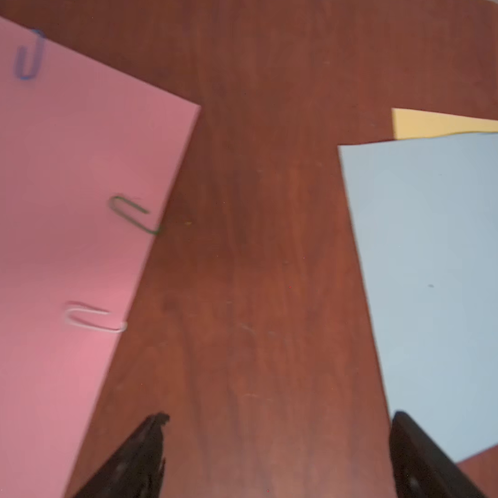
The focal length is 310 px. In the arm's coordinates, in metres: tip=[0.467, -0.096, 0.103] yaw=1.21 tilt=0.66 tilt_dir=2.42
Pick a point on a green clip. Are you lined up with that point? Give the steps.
Green clip: at (133, 214)
Spot straight below the gripper: (238, 363)
Offset right in the image ≈ -0.061 m
Offset up in the image ≈ 0.080 m
Image right, in the arm's axes = (cos(yaw), sin(yaw)) = (cos(1.21), sin(1.21)) = (0.353, 0.936)
Image up, in the arm's axes = (-sin(yaw), cos(yaw)) = (-0.936, 0.353)
Move = offset right · image right + offset up · image up = -0.061 · (0.353, 0.936) + 0.080 · (-0.936, 0.353) = (-0.096, -0.029) m
Goal = tip + move = (0.467, -0.096) + (-0.096, -0.029) = (0.371, -0.125) m
Distance to move = √((-0.096)² + (-0.029)²) = 0.100 m
Lined up (within 0.02 m)? 0.100 ≥ 0.02, so no
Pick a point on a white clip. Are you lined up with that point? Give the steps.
White clip: at (94, 320)
Spot straight below the gripper: (238, 363)
Offset right in the image ≈ -0.077 m
Offset up in the image ≈ 0.025 m
Image right, in the arm's axes = (cos(yaw), sin(yaw)) = (cos(1.21), sin(1.21)) = (0.353, 0.936)
Image up, in the arm's axes = (-sin(yaw), cos(yaw)) = (-0.936, 0.353)
Move = offset right · image right + offset up · image up = -0.077 · (0.353, 0.936) + 0.025 · (-0.936, 0.353) = (-0.051, -0.063) m
Goal = tip + move = (0.467, -0.096) + (-0.051, -0.063) = (0.416, -0.159) m
Distance to move = √((-0.051)² + (-0.063)²) = 0.081 m
Lined up (within 0.02 m)? 0.081 ≥ 0.02, so no
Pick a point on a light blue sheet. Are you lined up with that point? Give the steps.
Light blue sheet: at (451, 289)
Spot straight below the gripper: (238, 363)
Offset right in the image ≈ 0.155 m
Offset up in the image ≈ 0.040 m
Image right, in the arm's axes = (cos(yaw), sin(yaw)) = (cos(1.21), sin(1.21)) = (0.353, 0.936)
Image up, in the arm's axes = (-sin(yaw), cos(yaw)) = (-0.936, 0.353)
Move = offset right · image right + offset up · image up = 0.155 · (0.353, 0.936) + 0.040 · (-0.936, 0.353) = (0.017, 0.159) m
Goal = tip + move = (0.467, -0.096) + (0.017, 0.159) = (0.484, 0.063) m
Distance to move = √(0.017² + 0.159²) = 0.160 m
Lined up (within 0.02 m)? 0.160 ≥ 0.02, so no
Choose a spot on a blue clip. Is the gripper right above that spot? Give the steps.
Blue clip: at (30, 56)
Spot straight below the gripper: (238, 363)
Offset right in the image ≈ -0.117 m
Offset up in the image ≈ 0.161 m
Image right, in the arm's axes = (cos(yaw), sin(yaw)) = (cos(1.21), sin(1.21)) = (0.353, 0.936)
Image up, in the arm's axes = (-sin(yaw), cos(yaw)) = (-0.936, 0.353)
Move = offset right · image right + offset up · image up = -0.117 · (0.353, 0.936) + 0.161 · (-0.936, 0.353) = (-0.192, -0.053) m
Goal = tip + move = (0.467, -0.096) + (-0.192, -0.053) = (0.275, -0.149) m
Distance to move = √((-0.192)² + (-0.053)²) = 0.199 m
Lined up (within 0.02 m)? 0.199 ≥ 0.02, so no
